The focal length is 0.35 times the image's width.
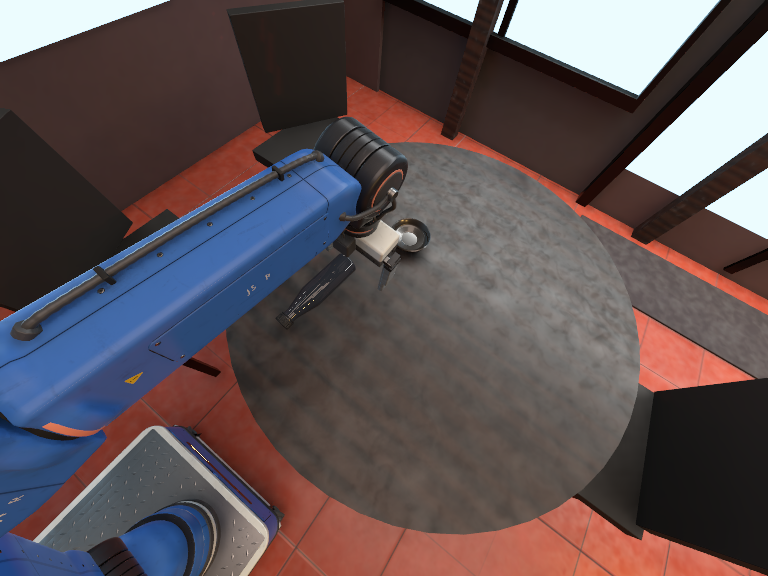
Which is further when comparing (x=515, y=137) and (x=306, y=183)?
(x=515, y=137)

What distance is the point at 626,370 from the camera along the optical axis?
0.640 metres

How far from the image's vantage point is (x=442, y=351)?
622 mm

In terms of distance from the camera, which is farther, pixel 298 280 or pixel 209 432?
pixel 209 432

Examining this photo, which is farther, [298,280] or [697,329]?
[697,329]

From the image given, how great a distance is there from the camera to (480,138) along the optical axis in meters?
2.082

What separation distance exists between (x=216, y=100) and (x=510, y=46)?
65.14 inches

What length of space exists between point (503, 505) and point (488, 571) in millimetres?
886

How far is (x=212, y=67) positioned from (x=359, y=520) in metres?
2.279

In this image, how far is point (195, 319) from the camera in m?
0.222

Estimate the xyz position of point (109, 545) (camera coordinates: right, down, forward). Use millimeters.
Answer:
(-534, 501, 567)

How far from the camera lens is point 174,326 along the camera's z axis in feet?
0.685

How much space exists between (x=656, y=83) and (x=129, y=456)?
2535 millimetres

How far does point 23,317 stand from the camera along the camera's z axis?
181mm

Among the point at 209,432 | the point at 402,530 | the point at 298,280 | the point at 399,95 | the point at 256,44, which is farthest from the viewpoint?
the point at 399,95

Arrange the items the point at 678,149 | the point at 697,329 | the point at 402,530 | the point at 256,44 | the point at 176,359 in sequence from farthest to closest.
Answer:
the point at 697,329 > the point at 678,149 > the point at 402,530 > the point at 256,44 > the point at 176,359

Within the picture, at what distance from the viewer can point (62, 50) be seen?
1.112 metres

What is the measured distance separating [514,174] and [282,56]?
915 millimetres

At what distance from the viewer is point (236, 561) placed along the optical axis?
2.712 feet

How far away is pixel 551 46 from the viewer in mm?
1475

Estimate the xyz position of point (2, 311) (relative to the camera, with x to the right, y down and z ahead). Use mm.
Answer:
(-1730, 107, 1322)

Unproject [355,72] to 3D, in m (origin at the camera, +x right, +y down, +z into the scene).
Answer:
(-0.220, -1.661, 2.247)

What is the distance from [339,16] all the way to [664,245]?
2.198 m
